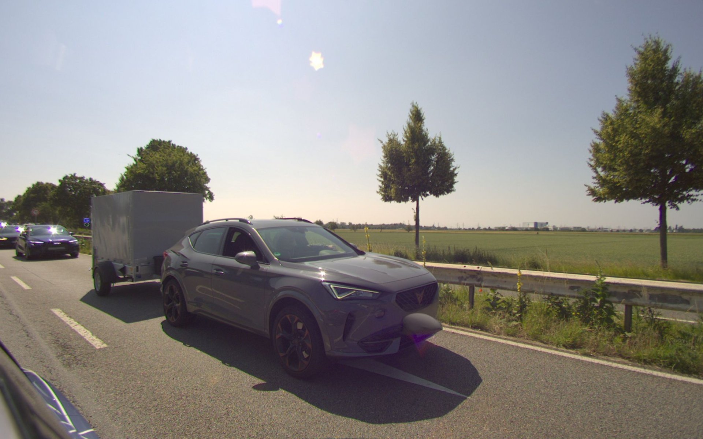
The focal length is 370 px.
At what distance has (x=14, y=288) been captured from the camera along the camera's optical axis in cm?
857

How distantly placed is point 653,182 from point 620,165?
1332 millimetres

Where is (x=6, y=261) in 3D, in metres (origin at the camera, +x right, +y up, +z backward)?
(-14.51, -1.77, -15.59)

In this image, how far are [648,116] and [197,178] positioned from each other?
156 feet

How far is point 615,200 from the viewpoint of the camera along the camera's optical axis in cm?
1620

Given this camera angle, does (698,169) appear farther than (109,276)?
Yes

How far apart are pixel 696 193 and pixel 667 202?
922 mm

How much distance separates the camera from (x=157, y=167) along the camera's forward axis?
141ft

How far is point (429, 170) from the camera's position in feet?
76.5

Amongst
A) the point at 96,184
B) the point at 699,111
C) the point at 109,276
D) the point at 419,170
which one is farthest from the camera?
the point at 96,184

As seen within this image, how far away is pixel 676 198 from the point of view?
48.6 feet

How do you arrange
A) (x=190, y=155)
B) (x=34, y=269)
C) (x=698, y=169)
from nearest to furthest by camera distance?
1. (x=34, y=269)
2. (x=698, y=169)
3. (x=190, y=155)

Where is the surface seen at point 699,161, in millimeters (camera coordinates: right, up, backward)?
(13682, 2154, -14127)

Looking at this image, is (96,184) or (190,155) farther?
(96,184)

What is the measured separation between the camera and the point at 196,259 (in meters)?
4.74

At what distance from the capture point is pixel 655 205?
15.3m

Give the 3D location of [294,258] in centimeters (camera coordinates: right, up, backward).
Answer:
(-62, -47, -441)

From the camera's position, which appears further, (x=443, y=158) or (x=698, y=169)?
(x=443, y=158)

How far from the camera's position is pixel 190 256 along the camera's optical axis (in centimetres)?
492

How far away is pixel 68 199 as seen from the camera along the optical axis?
2958 inches

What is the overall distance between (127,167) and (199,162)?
7.93 m

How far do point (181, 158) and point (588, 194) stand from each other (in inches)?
1649

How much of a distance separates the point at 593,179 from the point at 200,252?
17.1 m
